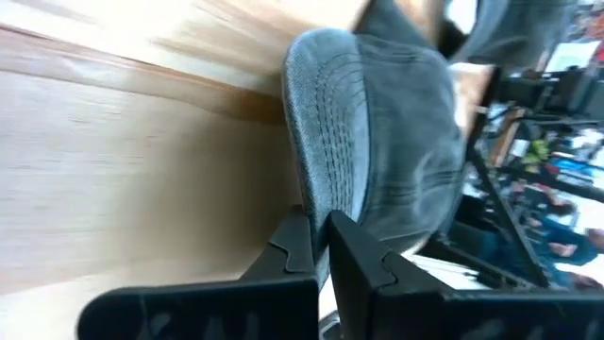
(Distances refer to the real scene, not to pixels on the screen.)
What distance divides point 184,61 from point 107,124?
4.2cm

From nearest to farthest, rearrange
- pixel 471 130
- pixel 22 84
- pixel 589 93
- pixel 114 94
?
1. pixel 22 84
2. pixel 114 94
3. pixel 589 93
4. pixel 471 130

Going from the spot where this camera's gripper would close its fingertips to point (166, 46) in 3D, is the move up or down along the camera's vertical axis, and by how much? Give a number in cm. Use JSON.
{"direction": "up", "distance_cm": 7.2}

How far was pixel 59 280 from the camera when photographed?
0.427ft

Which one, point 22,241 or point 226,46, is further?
point 226,46

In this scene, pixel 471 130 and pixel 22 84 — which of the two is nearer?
pixel 22 84

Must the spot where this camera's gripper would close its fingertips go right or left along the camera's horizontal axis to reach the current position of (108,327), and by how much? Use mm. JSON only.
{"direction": "left", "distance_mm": 34}

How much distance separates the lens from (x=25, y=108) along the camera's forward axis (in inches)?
4.00

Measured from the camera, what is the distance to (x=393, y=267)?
6.6 cm

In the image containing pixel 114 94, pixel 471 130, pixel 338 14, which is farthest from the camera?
pixel 471 130

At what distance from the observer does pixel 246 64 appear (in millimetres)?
162

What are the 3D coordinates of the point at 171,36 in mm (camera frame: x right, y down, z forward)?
(-56, -57, 128)

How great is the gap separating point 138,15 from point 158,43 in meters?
0.01

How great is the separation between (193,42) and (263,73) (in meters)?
0.04

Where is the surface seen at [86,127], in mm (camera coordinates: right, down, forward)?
(-85, -17, 118)

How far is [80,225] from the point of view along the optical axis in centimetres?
12.9

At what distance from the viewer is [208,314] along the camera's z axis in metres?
0.04

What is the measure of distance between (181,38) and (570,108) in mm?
677

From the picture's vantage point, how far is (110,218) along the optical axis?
0.450ft

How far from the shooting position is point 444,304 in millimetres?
37

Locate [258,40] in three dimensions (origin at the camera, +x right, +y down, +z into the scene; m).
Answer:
(-0.024, -0.070, 0.161)

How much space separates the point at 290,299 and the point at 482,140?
0.73 meters

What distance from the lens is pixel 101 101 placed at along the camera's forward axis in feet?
0.39

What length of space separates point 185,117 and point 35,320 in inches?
4.23

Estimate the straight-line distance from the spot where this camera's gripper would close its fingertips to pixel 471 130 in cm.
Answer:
65.4

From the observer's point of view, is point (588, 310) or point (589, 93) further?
point (589, 93)

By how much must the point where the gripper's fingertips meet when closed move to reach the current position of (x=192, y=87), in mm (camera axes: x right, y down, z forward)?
(-63, -59, 35)
